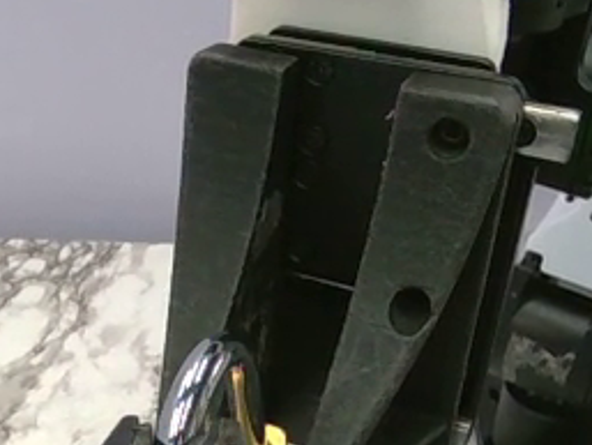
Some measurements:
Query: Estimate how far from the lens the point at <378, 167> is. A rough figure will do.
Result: 19 cm
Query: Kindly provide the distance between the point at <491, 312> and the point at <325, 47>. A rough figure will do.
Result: 7 cm
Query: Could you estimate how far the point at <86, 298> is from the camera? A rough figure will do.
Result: 73 cm
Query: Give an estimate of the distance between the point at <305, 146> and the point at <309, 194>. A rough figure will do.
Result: 1 cm
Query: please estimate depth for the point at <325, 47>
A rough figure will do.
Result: 19 cm
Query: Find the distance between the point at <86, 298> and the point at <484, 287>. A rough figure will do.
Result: 57 cm
